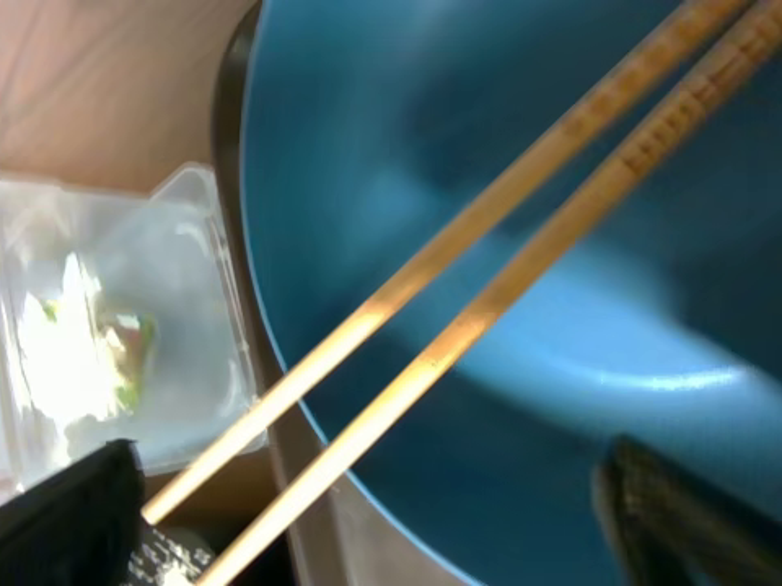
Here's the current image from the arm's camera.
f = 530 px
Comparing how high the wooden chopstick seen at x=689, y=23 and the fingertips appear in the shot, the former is higher.
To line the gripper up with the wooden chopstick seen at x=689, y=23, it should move 7cm to the right and 8cm up.
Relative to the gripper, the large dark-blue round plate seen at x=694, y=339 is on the right.
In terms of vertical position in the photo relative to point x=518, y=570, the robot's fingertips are further up.
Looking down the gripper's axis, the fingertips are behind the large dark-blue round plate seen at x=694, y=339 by 4cm.
